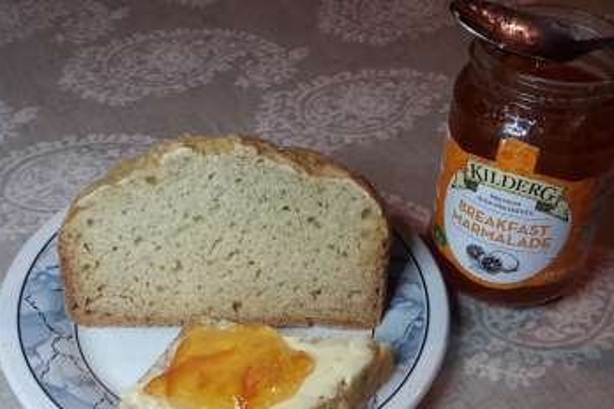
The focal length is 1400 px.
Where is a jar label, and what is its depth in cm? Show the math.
Position in the image: (509, 217)
Edge pixels: (440, 185), (583, 252)
Size in the image = sqrt((583 - 440)^2 + (252 - 185)^2) = 158 px
Physical size ≈ 5.8 cm
Depth = focal length * physical size / size in the image = 1400 * 5.8 / 158 = 51.4 cm
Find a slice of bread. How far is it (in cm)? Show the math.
Position in the image: (224, 238)
Edge pixels: (59, 245), (387, 238)
Size in the image = sqrt((387 - 59)^2 + (245 - 238)^2) = 328 px
Physical size ≈ 12.6 cm
Depth = focal length * physical size / size in the image = 1400 * 12.6 / 328 = 53.8 cm
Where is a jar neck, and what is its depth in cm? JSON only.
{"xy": [556, 78], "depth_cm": 51.9}
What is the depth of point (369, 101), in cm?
69.1
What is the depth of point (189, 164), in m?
0.518
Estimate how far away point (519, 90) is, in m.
0.498
